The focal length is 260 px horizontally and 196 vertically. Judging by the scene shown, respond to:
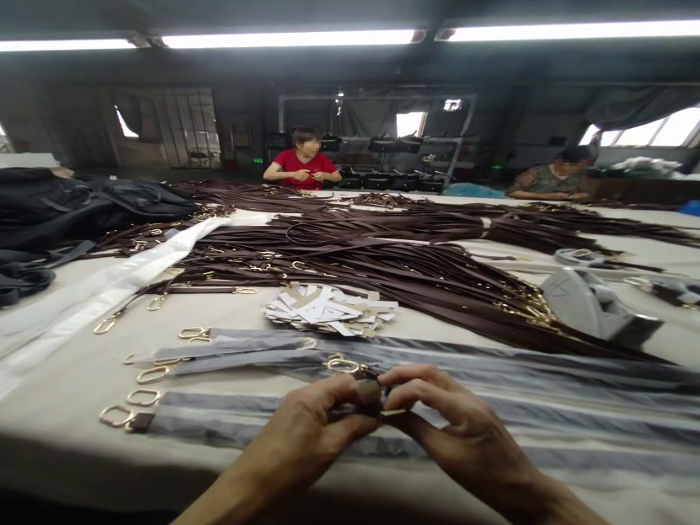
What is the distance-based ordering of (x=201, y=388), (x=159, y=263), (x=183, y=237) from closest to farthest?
(x=201, y=388)
(x=159, y=263)
(x=183, y=237)

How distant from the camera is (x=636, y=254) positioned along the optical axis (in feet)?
3.476

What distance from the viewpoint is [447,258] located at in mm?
759

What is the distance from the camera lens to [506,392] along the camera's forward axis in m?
0.441

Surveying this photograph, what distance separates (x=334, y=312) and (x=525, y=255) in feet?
2.473

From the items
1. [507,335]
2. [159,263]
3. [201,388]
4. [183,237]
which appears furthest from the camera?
[183,237]

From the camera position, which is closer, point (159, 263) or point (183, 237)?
point (159, 263)

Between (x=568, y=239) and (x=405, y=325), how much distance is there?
86.6 cm

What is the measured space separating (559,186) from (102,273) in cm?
275.3

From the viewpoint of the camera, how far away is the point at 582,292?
62.7 cm

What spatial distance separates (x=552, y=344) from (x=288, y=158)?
6.395 feet

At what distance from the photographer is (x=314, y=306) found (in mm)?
542

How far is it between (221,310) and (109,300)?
0.263 metres

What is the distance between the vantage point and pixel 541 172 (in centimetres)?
208.2

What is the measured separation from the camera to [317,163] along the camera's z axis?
1925 mm

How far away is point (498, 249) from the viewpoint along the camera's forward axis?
98.2 centimetres

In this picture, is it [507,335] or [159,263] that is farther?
[159,263]

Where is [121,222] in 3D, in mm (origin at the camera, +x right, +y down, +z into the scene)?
(-831, -186, 796)

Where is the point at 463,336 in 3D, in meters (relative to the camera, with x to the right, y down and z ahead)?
(0.196, 0.173, 0.540)

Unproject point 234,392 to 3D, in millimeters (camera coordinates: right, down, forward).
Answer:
(-167, 241, 375)

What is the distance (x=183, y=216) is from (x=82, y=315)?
1.981 ft

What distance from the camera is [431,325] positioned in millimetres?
558

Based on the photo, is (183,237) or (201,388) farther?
(183,237)
